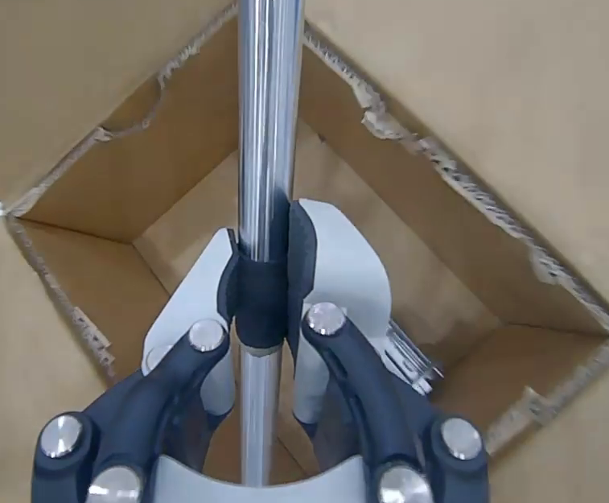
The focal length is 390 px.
What's the depth to the spot at pixel column 137, row 477 in cm? Round it. Leave out the unit.
=> 7
What's the depth to the spot at pixel column 415, row 331 in cm? Round it. Leave out the unit.
=> 36
What's the depth to the spot at pixel column 369, row 121 in cm? Round it. Leave out the unit.
=> 23
What's the depth to the spot at pixel column 480, row 129 in cm? Round it. Leave out the unit.
=> 21
What's the depth to the spot at pixel column 199, row 206 in cm? Round it. Leave out the unit.
=> 39
What's the depth to the spot at pixel column 196, row 500 in cm? Round it. Leave out the unit.
=> 7
The spot at pixel column 6, row 131 — depth in cm? Round it. Leave out the unit.
=> 21
